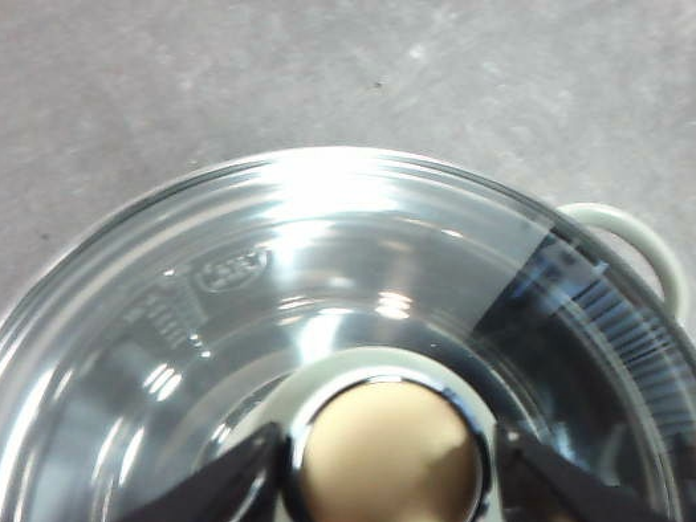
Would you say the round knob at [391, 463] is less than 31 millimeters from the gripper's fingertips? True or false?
true
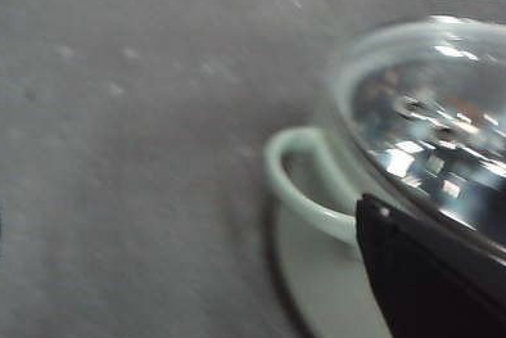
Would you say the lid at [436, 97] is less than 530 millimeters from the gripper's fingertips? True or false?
true
